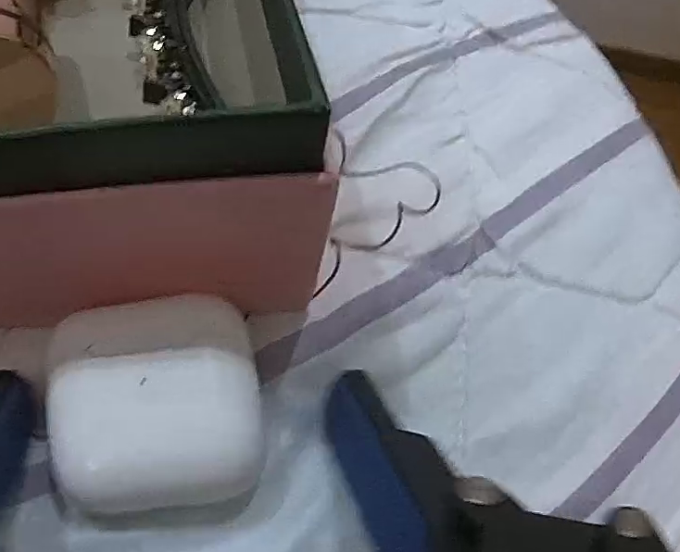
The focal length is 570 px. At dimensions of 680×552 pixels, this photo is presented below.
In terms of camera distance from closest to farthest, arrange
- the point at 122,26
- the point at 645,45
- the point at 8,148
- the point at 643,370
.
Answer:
the point at 8,148
the point at 643,370
the point at 122,26
the point at 645,45

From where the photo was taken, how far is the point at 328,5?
19.2cm

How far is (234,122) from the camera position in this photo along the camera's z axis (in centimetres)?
8.2

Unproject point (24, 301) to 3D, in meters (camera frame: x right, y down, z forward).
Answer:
(-0.065, 0.006, 0.105)

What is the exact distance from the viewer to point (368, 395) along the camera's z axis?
0.356 feet

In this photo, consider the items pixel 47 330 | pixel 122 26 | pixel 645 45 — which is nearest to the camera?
pixel 47 330

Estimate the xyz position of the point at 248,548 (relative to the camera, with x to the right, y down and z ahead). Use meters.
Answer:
(-0.015, 0.053, 0.102)

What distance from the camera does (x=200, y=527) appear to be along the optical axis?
0.336 feet

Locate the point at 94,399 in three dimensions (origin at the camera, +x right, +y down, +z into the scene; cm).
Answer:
(-4.4, 2.4, 9.7)

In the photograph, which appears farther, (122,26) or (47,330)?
(122,26)

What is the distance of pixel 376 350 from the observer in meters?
0.13

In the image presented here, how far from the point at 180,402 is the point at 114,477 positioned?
1.9 cm

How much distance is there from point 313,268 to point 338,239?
27 mm

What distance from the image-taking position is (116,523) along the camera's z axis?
99 millimetres

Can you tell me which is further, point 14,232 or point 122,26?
point 122,26

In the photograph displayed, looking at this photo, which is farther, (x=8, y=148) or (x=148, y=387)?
(x=148, y=387)

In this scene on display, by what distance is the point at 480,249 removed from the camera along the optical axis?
148mm

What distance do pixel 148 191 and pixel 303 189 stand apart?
0.03 m

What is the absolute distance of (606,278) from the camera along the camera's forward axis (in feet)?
0.49

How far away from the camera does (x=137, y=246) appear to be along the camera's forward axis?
0.319 feet

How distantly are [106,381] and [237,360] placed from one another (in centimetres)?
2.6

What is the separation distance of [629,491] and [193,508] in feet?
0.34

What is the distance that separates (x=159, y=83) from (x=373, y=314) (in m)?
0.08
